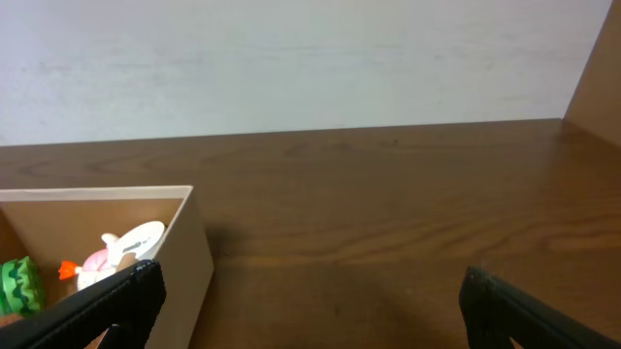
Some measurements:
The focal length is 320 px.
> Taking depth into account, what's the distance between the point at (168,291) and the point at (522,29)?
Roughly 67 cm.
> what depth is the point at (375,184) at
Roughly 45 cm.
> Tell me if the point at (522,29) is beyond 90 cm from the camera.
No.
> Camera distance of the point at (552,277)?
Roughly 30 cm.
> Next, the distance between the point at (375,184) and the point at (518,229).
Roughly 18 cm.
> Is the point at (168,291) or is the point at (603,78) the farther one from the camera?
The point at (603,78).
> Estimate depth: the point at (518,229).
Roughly 36 cm.
